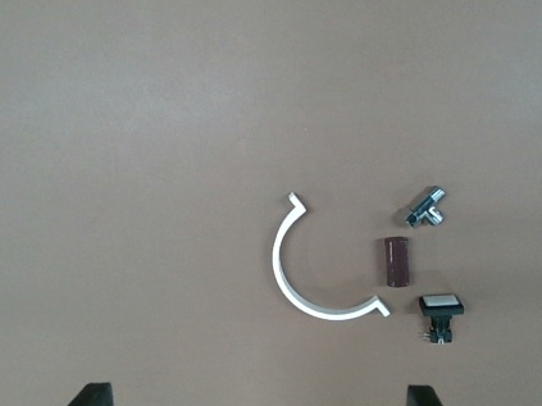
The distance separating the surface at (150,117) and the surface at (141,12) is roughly 0.130 meters.
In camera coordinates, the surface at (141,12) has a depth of 0.639 meters.
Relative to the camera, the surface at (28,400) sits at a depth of 0.714 meters.
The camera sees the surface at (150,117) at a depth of 0.652 meters.
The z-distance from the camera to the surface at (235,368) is 0.680 meters.
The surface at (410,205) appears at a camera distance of 0.633 meters.
